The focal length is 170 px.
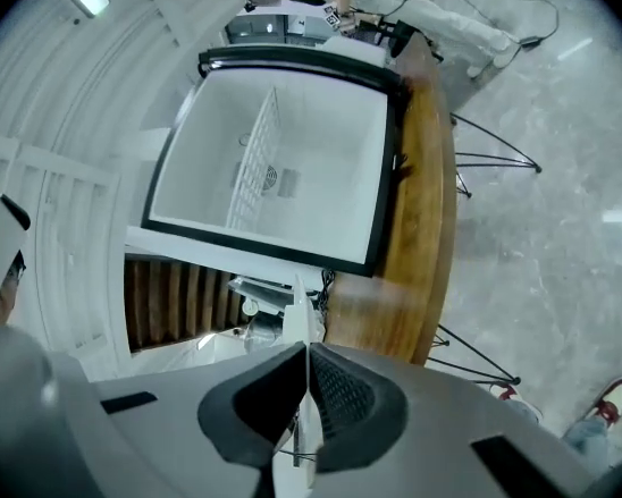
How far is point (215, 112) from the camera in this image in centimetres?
37.5

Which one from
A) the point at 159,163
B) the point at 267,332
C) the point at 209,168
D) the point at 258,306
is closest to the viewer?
the point at 159,163

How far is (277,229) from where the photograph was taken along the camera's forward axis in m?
0.52

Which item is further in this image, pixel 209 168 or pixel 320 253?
pixel 209 168

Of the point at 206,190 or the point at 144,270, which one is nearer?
the point at 206,190

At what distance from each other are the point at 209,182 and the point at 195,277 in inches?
106.85

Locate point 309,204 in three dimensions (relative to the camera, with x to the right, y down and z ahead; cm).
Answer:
(-0.5, -13.9, 52.7)

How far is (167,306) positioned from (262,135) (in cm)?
311.9

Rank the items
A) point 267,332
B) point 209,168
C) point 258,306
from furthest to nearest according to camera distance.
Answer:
1. point 267,332
2. point 258,306
3. point 209,168

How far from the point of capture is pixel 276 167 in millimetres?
518

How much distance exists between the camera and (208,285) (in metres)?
2.78

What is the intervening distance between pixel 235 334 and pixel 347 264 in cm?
434.1

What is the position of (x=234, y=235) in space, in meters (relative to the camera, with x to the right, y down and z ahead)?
(-0.146, -0.027, 0.309)

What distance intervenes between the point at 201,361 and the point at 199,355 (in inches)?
6.46

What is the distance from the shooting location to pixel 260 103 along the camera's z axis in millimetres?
422

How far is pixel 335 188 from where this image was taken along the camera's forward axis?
1.748 feet

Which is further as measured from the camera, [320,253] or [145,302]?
[145,302]

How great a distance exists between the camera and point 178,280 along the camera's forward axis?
224.6 cm

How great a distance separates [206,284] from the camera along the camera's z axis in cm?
277.8

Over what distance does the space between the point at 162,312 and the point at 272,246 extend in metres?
3.05

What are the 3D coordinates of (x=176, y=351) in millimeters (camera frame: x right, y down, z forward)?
(-2773, 2105, 2611)

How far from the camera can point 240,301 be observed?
3373 mm

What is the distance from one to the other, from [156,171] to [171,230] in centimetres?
15.3
